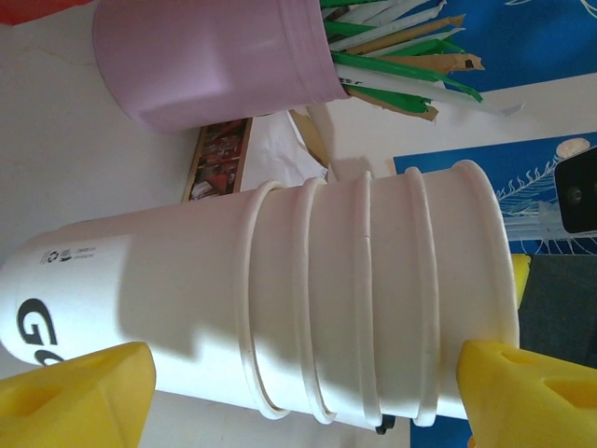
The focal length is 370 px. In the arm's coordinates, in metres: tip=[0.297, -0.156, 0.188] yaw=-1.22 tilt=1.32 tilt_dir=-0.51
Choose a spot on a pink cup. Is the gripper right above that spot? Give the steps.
Pink cup: pixel (185, 64)
Spot straight below the gripper: (238, 357)
Gap right in the picture ≈ 0.073 m (measured parallel to the ground, though from here the point appears left of the landing spot)
Gap up in the picture ≈ 0.164 m
Picture right, in the arm's axes = (cos(yaw), sin(yaw)) = (cos(-1.22), sin(-1.22)) = (0.344, -0.939)
Picture up, in the arm's axes = (-sin(yaw), cos(yaw)) = (0.939, 0.344)
Move = gap right × picture right + gap up × picture up = 0.073 × (0.344, -0.939) + 0.164 × (0.939, 0.344) = (0.179, -0.012) m
Target = tip + move = (0.297, -0.156) + (0.179, -0.012) = (0.476, -0.168) m
Length of the move = √(0.179² + (-0.012)²) = 0.179 m
Lined up (within 0.02 m)? 0.179 ≥ 0.02, so no
